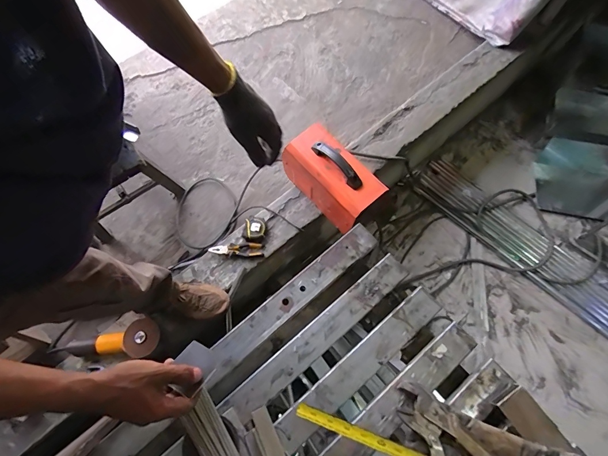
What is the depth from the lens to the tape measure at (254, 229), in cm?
116.0
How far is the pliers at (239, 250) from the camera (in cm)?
114.3
